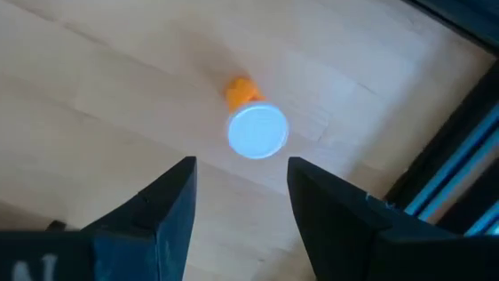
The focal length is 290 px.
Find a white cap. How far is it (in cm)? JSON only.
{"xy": [255, 128], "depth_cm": 13.1}
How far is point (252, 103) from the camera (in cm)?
13.0
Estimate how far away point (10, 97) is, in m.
0.184
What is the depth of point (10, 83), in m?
0.181
